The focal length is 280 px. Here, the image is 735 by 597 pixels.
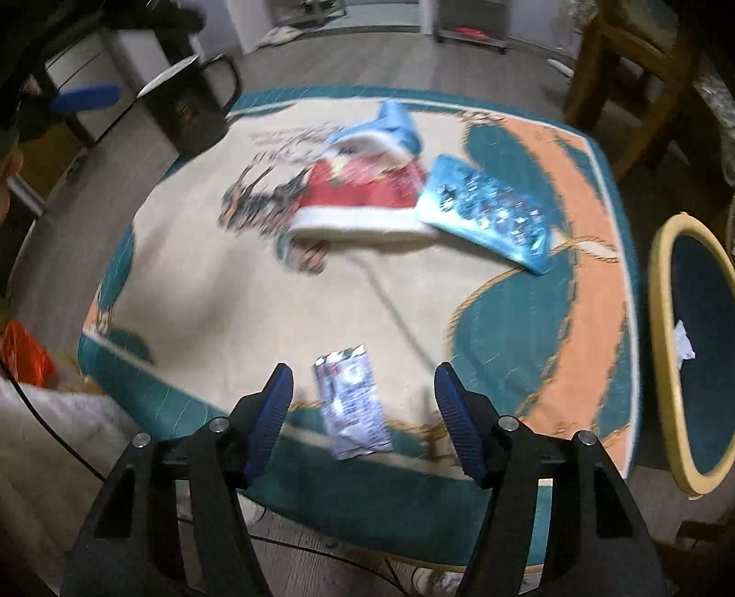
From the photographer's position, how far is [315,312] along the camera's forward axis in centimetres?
17.0

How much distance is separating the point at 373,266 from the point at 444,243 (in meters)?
0.050

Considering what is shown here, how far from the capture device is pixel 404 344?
15.5cm

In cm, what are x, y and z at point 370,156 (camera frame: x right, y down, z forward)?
(0.5, -9.9, 17.6)

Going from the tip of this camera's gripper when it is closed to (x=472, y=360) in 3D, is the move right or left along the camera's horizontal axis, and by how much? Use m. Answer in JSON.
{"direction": "right", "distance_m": 0.059}

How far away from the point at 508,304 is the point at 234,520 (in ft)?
0.552

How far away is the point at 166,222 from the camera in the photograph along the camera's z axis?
0.225 m

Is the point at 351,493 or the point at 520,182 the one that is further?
the point at 520,182

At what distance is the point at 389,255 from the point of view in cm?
17.9

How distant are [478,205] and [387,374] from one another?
0.394ft

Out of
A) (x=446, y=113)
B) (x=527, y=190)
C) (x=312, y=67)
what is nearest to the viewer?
(x=527, y=190)

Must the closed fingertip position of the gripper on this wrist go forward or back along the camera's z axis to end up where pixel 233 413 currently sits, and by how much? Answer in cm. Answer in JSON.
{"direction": "back", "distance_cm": 4.6}

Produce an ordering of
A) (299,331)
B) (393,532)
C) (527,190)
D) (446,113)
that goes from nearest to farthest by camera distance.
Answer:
(393,532) < (299,331) < (527,190) < (446,113)

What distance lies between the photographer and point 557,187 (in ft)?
0.607

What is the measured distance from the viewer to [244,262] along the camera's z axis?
19.2cm

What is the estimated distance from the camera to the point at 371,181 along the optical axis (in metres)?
0.176

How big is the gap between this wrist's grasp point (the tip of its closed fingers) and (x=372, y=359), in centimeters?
2.5

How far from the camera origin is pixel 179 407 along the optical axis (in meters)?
0.150

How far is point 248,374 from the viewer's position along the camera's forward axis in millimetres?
158

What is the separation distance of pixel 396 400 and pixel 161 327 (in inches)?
7.13

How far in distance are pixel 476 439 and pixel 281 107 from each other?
368 mm

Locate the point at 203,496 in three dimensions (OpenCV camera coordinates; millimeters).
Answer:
(-38, 47, 47)

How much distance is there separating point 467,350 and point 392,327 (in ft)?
0.146

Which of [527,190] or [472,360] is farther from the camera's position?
[527,190]

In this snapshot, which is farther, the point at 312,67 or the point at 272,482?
the point at 312,67

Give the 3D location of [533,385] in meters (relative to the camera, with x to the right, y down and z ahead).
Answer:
(0.096, 0.048, 0.134)

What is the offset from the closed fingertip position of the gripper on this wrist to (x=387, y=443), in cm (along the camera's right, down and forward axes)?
(1.1, 3.7, 0.2)
